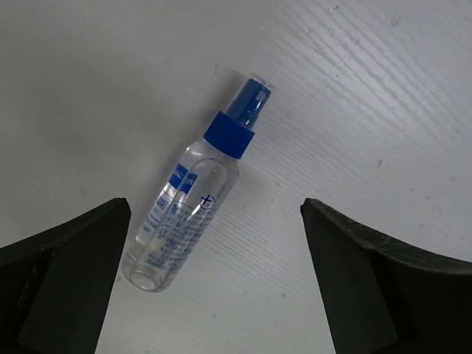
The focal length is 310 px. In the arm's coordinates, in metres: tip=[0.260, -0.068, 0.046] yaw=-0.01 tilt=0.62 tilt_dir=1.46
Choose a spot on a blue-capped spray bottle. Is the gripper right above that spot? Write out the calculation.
Blue-capped spray bottle: pixel (190, 214)
Going straight down, the gripper lands at: (214, 197)
Gap right in the image: about -0.013 m
Gap up in the image: about -0.009 m
Image right, in the arm's axes = (cos(yaw), sin(yaw)) = (cos(-0.01), sin(-0.01)) = (1.000, -0.010)
Image up, in the arm's axes = (-sin(yaw), cos(yaw)) = (0.010, 1.000)
Move = gap right * image right + gap up * image up = -0.013 * (1.000, -0.010) + (-0.009) * (0.010, 1.000) = (-0.013, -0.009) m
Target = tip + move = (0.260, -0.068) + (-0.013, -0.009) = (0.247, -0.077) m
Distance to move = sqrt((-0.013)^2 + (-0.009)^2) = 0.016 m
Lined up (within 0.02 m)? 0.016 < 0.02, so yes
